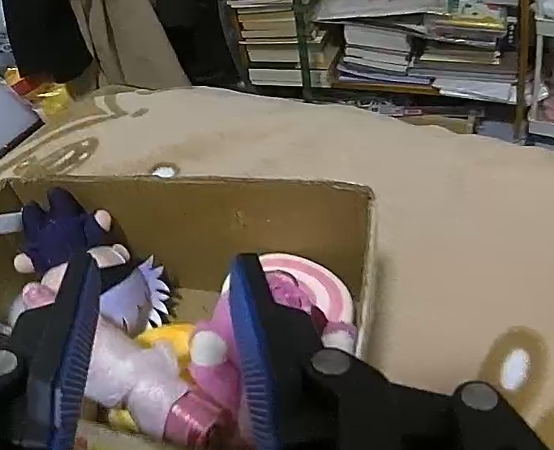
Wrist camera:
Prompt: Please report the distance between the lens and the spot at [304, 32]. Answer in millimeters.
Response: 948 mm

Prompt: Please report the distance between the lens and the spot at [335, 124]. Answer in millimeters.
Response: 491 mm

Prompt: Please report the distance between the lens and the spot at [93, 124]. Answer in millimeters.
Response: 589 mm

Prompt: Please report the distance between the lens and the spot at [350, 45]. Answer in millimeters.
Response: 1072 mm

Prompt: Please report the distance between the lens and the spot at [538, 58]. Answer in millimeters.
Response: 873 mm

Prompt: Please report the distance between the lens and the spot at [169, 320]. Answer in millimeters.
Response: 343 mm

